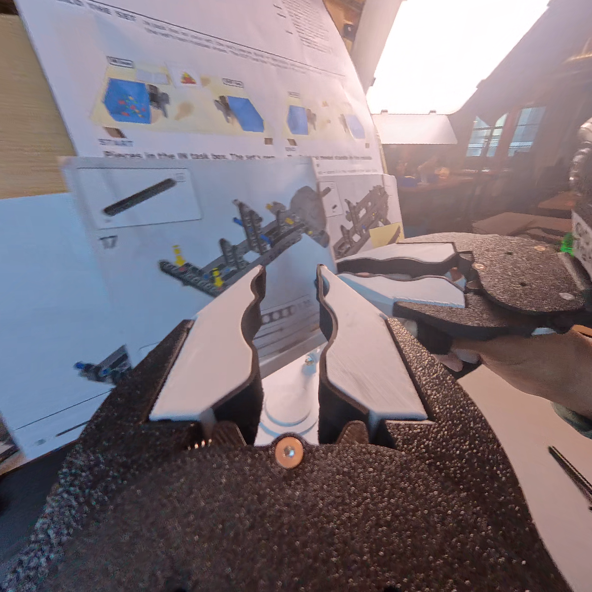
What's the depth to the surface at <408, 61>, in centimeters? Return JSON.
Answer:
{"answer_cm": 40.5}
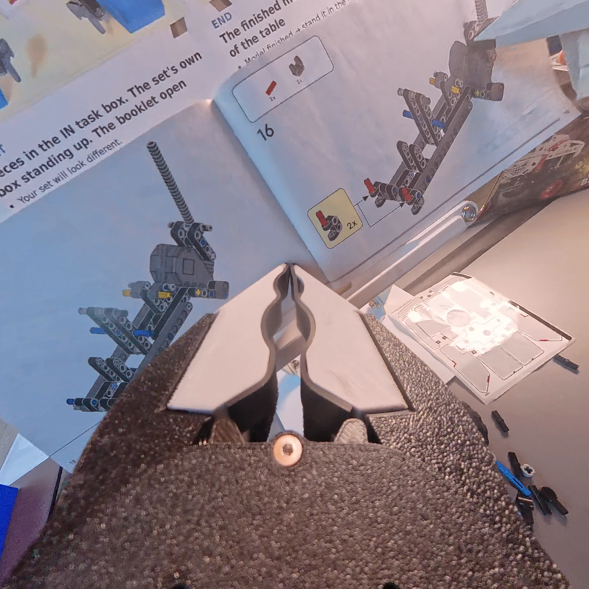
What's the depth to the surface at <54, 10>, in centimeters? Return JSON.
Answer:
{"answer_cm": 10.9}
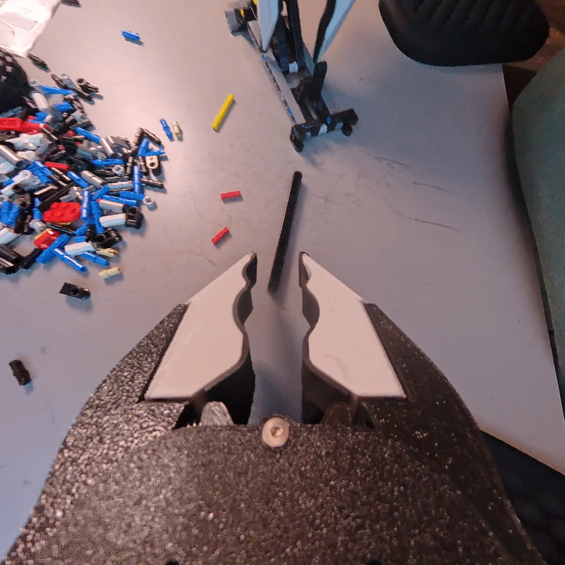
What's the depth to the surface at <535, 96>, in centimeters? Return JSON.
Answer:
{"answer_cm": 21.1}
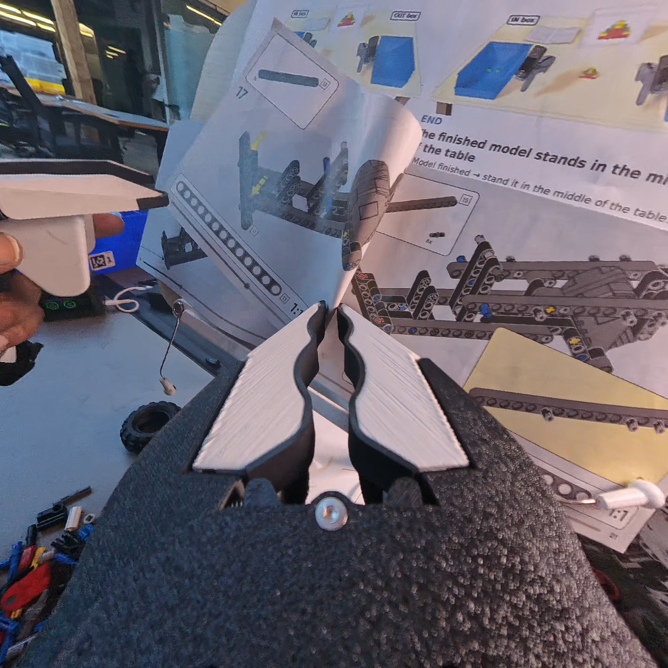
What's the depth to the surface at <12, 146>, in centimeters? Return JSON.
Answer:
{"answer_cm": 234.5}
